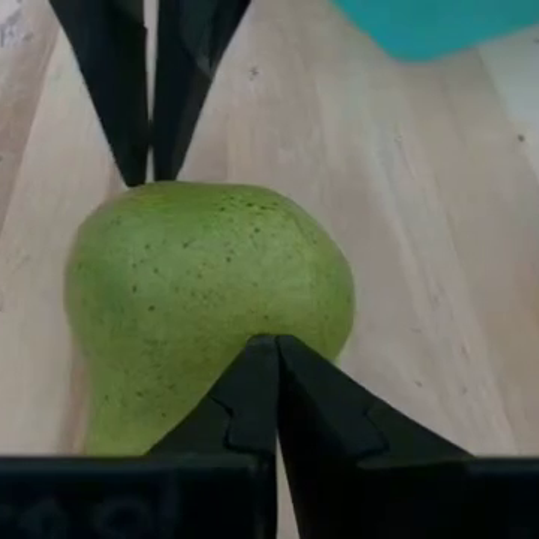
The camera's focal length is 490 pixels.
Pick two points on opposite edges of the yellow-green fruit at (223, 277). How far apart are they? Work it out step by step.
Physical size ≈ 7.1 cm
Endpoints: (81, 348), (321, 229)
Size in the image = √((321 − 81)² + (348 − 229)²) = 268 px
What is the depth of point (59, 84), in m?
0.251
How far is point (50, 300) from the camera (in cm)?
18.4
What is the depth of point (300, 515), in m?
0.082
